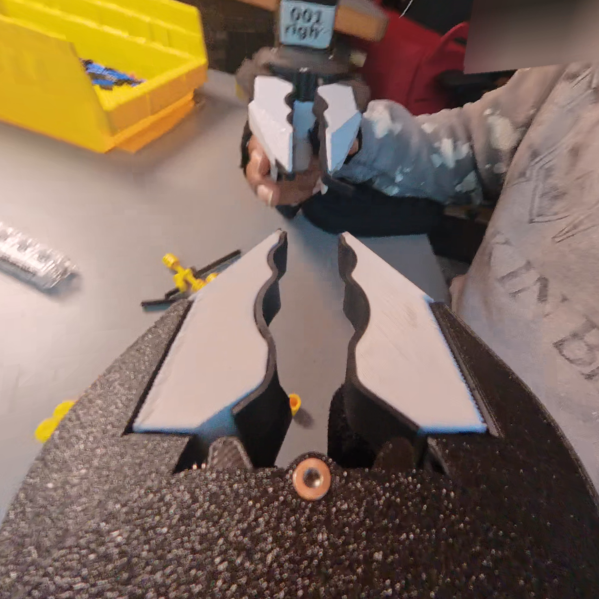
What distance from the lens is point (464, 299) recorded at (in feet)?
0.89

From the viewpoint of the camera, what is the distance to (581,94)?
0.21 metres

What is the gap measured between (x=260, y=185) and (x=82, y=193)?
0.587 feet

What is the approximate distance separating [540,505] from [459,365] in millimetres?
28

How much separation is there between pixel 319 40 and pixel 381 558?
304 millimetres

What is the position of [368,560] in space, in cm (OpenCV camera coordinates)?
(1.0, 3.4, 4.7)

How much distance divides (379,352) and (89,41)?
583 mm

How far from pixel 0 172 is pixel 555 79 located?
1.584 ft

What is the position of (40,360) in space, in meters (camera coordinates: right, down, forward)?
(-0.149, 0.033, 0.205)

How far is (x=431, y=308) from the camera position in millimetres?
92

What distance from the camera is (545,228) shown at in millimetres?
211

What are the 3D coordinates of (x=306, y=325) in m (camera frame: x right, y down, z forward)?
(0.007, 0.017, 0.258)

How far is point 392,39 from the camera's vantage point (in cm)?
78.1

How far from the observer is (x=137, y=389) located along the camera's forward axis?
0.244ft

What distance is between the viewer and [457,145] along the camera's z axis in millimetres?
319

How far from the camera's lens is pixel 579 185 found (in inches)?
7.67

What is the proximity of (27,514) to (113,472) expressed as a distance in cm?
1.2

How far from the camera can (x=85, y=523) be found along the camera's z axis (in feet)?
0.18
